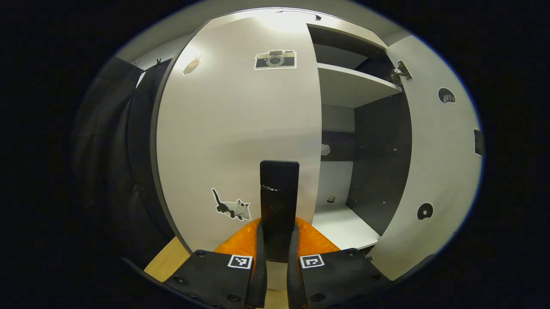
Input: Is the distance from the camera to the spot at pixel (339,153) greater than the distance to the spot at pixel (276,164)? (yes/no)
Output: yes
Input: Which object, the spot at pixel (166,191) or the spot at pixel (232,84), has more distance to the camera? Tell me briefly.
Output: Probably the spot at pixel (166,191).
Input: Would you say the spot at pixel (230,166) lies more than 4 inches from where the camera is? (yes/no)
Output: yes
